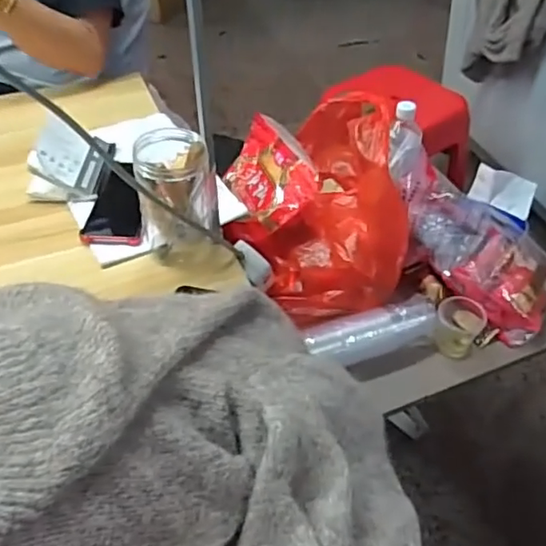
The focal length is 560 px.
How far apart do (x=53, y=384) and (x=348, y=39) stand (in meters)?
2.591

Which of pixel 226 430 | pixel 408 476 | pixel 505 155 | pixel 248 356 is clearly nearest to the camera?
pixel 226 430

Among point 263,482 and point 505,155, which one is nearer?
point 263,482

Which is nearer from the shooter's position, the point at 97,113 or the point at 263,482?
the point at 263,482

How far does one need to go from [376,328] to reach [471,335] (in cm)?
15.1

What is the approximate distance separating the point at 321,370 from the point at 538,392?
999 millimetres

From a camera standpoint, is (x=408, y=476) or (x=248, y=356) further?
(x=408, y=476)

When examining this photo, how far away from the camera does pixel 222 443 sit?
1.466 feet

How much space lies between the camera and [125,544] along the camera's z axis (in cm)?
37.2

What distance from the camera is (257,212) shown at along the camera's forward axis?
81.9 centimetres

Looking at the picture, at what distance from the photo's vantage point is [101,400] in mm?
384

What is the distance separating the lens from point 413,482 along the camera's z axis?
4.029 ft

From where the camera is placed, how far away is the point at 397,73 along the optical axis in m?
1.368

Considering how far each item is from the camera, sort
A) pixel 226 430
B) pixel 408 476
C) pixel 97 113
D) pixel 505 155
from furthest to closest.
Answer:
1. pixel 505 155
2. pixel 408 476
3. pixel 97 113
4. pixel 226 430

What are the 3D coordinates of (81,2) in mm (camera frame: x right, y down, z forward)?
(-308, -436, 932)

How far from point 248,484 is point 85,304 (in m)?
0.189

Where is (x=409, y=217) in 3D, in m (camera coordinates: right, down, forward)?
(0.217, -0.087, 0.877)

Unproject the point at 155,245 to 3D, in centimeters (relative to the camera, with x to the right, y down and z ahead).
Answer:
(-14.6, -3.5, 71.2)

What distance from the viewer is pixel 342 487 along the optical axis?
0.445m

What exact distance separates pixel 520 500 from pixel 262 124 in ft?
3.179

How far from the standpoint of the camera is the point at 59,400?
15.05 inches

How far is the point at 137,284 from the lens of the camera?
678mm

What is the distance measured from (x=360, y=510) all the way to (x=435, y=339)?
1.318 feet
